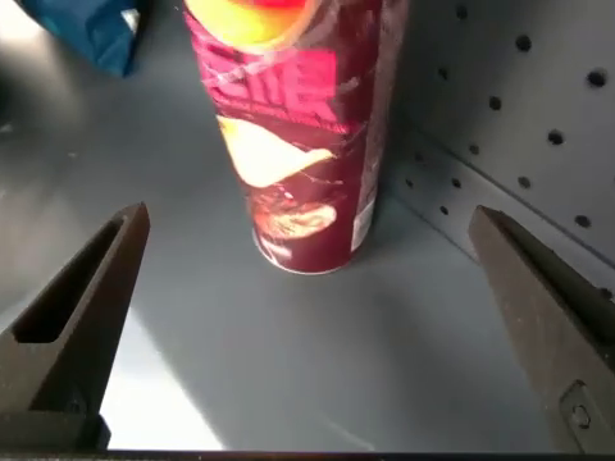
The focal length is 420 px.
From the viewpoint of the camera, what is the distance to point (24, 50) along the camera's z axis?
1.122 ft

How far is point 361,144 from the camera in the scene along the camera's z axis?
0.15 meters

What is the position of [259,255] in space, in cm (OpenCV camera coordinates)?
(-2.7, 1.4, 23.6)

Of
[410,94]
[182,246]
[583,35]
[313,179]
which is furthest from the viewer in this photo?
[182,246]

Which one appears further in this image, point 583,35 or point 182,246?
point 182,246

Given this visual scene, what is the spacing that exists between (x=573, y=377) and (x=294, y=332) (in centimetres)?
14.7

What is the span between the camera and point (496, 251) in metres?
0.11

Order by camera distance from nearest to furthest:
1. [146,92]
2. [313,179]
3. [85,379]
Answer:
[85,379], [313,179], [146,92]

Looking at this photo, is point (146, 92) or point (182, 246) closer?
point (182, 246)

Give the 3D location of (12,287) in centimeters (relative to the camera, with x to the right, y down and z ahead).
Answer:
(-17.3, 3.3, 23.3)

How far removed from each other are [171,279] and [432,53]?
0.17m

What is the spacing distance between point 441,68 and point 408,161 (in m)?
0.06

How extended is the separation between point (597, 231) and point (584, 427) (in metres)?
0.10

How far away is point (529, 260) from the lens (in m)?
0.10

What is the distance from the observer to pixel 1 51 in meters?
0.34

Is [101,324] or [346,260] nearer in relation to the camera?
[101,324]

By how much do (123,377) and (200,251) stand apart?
77 millimetres

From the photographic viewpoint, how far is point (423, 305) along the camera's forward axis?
217 millimetres

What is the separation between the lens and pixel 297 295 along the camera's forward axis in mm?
224

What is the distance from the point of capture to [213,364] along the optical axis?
0.688 ft

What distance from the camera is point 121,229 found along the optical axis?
0.333ft

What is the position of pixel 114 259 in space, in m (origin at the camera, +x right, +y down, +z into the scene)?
(-0.045, 0.007, 0.094)

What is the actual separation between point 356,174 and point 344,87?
0.04m
